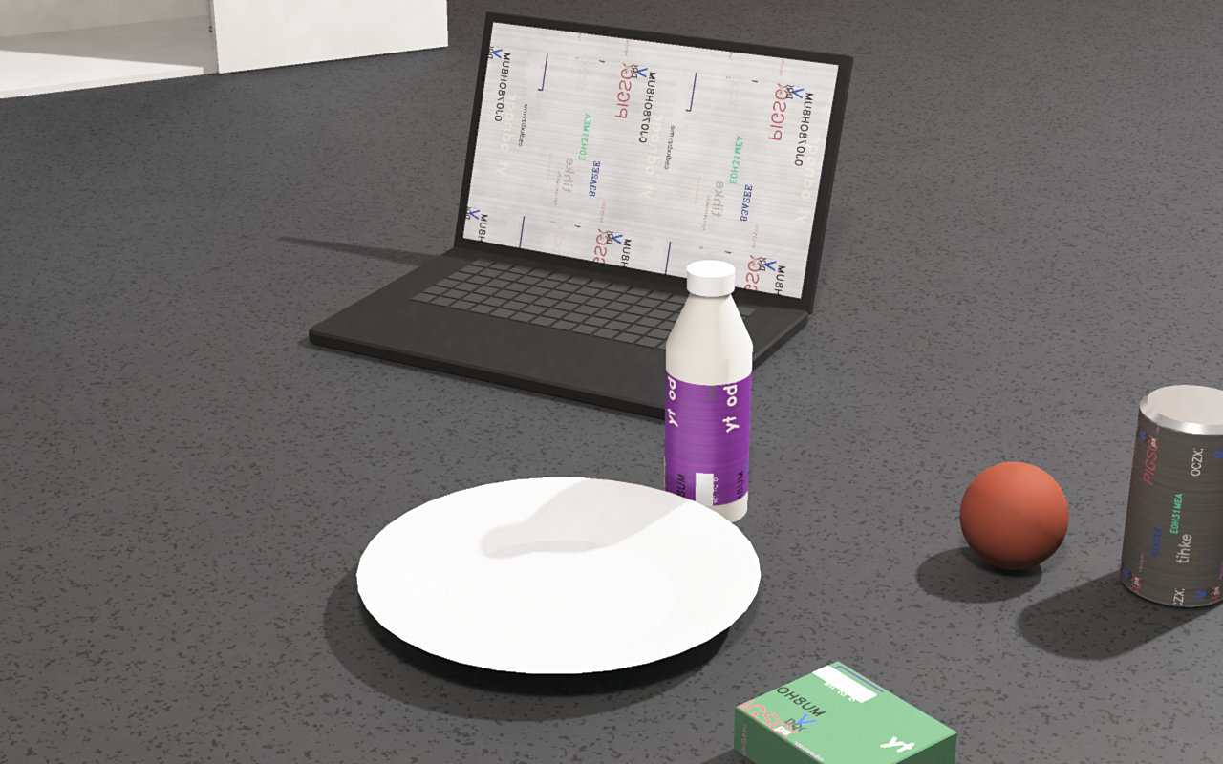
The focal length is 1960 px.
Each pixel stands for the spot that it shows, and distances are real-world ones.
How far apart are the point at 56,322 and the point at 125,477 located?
31.3 cm

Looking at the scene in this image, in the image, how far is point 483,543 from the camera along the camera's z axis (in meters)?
1.238

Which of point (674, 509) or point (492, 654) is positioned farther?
point (674, 509)

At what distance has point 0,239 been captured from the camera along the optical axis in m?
1.791

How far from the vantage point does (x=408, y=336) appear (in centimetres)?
154.3

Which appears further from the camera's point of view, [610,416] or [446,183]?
[446,183]

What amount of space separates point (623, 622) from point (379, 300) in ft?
1.788

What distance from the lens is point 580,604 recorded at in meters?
1.173

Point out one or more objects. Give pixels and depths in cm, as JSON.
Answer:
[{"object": "can", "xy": [1176, 499], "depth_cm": 114.7}, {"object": "plate", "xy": [558, 575], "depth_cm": 120.6}]

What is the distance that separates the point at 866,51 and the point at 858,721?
1.561m

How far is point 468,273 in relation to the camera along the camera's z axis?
1675mm

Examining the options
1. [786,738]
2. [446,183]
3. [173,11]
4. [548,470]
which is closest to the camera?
[786,738]

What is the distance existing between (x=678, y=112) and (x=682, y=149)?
31 mm

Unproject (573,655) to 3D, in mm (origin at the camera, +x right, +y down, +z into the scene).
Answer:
(-22, 156, 1117)

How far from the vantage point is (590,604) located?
117.4cm

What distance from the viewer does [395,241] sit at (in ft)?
5.866

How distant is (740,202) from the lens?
161.6 cm

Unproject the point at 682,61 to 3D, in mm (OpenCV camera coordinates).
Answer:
(59, -268, 1634)
